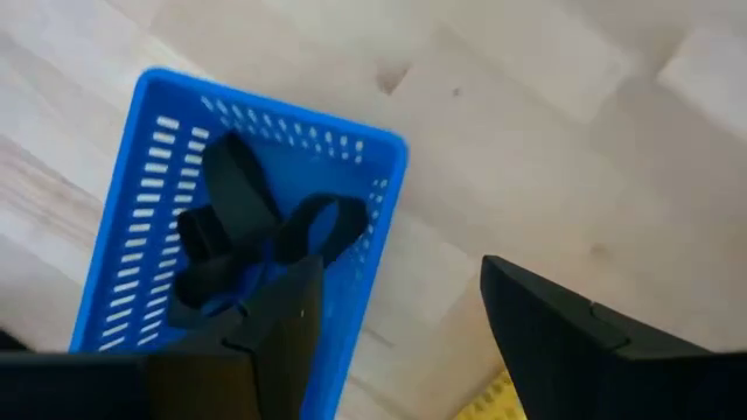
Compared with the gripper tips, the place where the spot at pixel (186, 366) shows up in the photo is lower.
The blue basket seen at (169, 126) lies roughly 13.1 cm from the fingertips.
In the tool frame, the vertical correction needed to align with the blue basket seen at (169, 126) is 3.1 cm up.
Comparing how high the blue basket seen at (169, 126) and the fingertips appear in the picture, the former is higher.
